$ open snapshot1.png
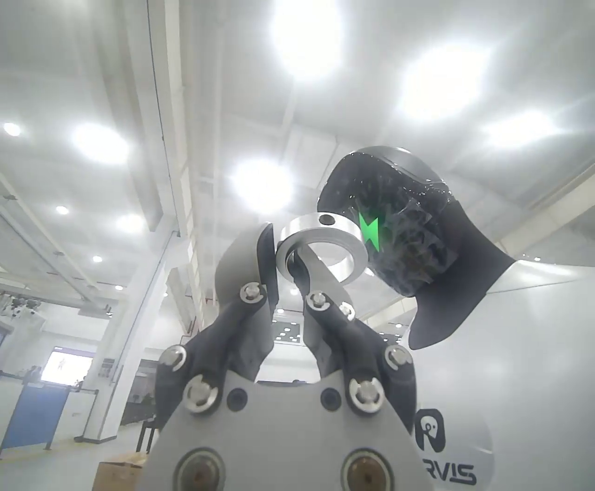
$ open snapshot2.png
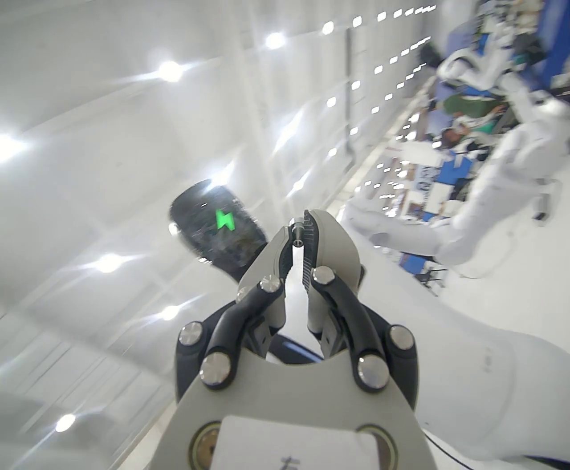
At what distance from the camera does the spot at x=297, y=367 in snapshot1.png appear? I'd say 686 centimeters.
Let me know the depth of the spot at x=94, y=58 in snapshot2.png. It's 225 centimeters away.
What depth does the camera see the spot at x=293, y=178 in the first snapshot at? I'd estimate 559 centimeters.
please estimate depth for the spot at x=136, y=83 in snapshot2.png The spot at x=136, y=83 in snapshot2.png sits about 264 centimeters away.
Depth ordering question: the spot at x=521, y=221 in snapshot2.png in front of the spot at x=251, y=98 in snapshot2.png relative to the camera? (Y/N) Y
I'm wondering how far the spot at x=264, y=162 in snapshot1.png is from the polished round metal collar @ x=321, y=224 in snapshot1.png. I get 555 centimeters.
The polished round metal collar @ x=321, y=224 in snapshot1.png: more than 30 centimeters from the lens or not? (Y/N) N
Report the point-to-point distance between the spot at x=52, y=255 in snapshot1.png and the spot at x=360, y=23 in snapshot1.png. Somewhere around 740 centimeters.
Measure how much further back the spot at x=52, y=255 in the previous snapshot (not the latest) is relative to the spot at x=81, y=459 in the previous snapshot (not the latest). Just about 164 centimeters.
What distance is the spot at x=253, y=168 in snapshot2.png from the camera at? Roughly 435 centimeters.
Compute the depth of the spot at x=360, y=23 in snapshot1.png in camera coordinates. Its depth is about 298 centimeters.
